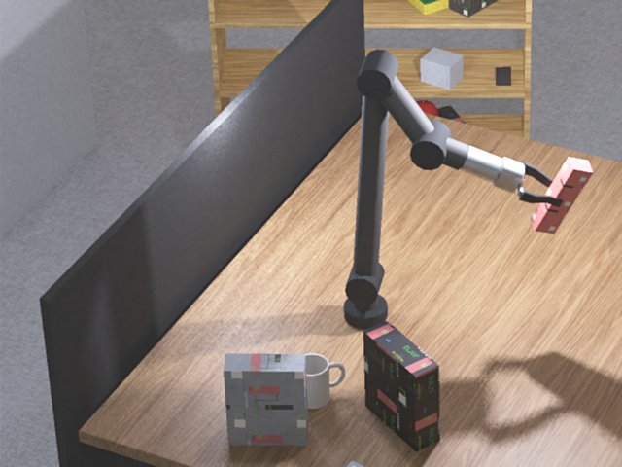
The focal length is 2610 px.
how far away is point (123, 459) from the camera in this shot
5.56 metres.
Straight-line distance, the mug near (320, 379) to the box near (266, 399)?
Best guess: 0.16 metres.
Measure the straight-line distance from point (409, 124) to point (546, 297).
It comes to 0.62 metres.
